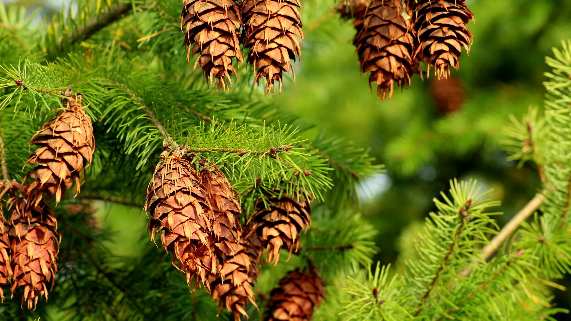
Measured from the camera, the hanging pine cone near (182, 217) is 36.2 centimetres away.
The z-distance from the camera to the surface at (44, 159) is 37.6 centimetres.
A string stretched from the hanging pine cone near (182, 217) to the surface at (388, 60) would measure 13.6 centimetres.
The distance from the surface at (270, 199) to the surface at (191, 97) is 8.4 centimetres.
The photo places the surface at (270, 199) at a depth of 41.4 centimetres.
